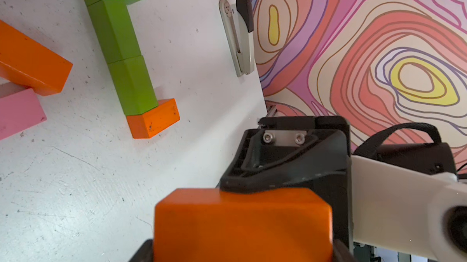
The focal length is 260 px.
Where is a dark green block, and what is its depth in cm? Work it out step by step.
Pixel: (130, 75)
Opposite edges: (116, 91), (150, 80)
Size in the image = √((150 − 116)² + (91 − 80)²) = 36 px
Physical size ≈ 4.0 cm
Depth = focal length × physical size / size in the image = 260 × 4.0 / 36 = 28.9 cm
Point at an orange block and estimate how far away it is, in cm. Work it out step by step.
Pixel: (6, 52)
Opposite edges: (9, 80), (30, 38)
Size in the image = √((30 − 9)² + (80 − 38)²) = 47 px
Physical size ≈ 3.7 cm
Depth = focal length × physical size / size in the image = 260 × 3.7 / 47 = 20.5 cm
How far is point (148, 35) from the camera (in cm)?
35.9
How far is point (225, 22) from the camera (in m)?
0.54
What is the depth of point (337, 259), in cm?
8.3
